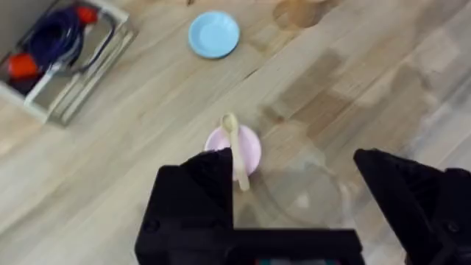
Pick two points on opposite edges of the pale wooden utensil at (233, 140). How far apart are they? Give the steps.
Real size ≈ 11.0 cm
Endpoints: (226, 113), (247, 189)
Apparent size = √((247 − 226)² + (189 − 113)²) = 79 px
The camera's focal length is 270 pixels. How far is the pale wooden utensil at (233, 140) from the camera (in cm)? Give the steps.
Depth = focal length × real size ÷ apparent size = 270 × 11.0 ÷ 79 = 37.6 cm
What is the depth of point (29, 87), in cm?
37.4
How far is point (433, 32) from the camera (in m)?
0.436
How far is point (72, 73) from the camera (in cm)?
36.6
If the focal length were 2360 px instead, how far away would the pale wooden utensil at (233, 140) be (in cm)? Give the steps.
Depth = focal length × real size ÷ apparent size = 2360 × 11.0 ÷ 79 = 328.6 cm
